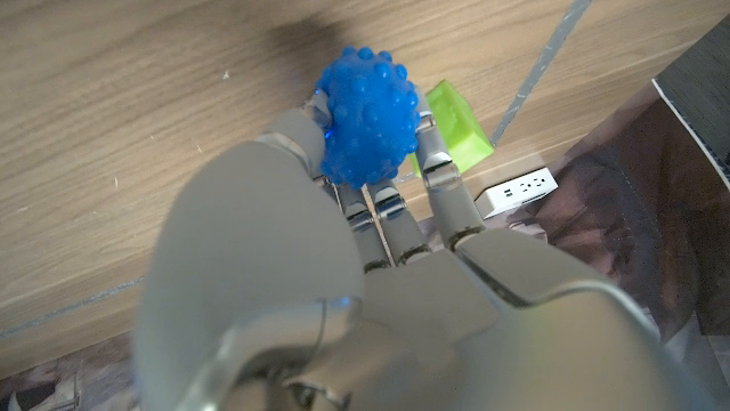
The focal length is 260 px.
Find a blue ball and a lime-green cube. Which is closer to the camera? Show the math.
Blue ball: at (371, 95), depth ~ 10.9 cm
Lime-green cube: at (470, 147), depth ~ 20.1 cm
Depths: 10.9 < 20.1
Answer: blue ball
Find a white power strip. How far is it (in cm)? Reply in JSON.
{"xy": [526, 188], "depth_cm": 52.2}
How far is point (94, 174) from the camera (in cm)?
17.4
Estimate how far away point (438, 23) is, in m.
0.16
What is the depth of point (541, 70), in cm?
23.3
